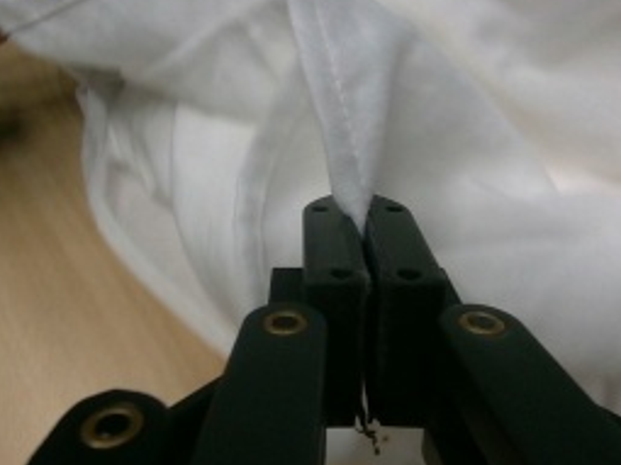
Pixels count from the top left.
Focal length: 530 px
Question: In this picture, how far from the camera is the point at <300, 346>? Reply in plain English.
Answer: From the lens, the point at <300, 346> is about 0.068 m away.

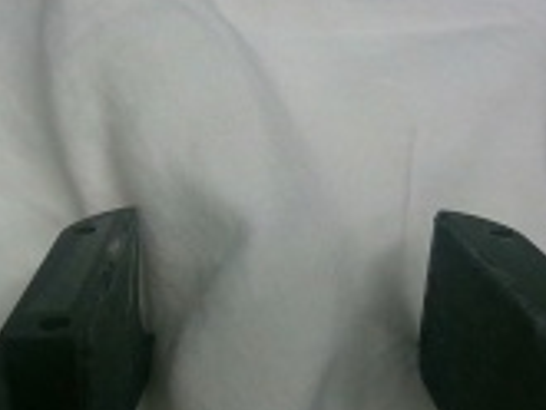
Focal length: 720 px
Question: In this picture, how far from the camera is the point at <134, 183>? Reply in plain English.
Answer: From the lens, the point at <134, 183> is about 0.103 m away.

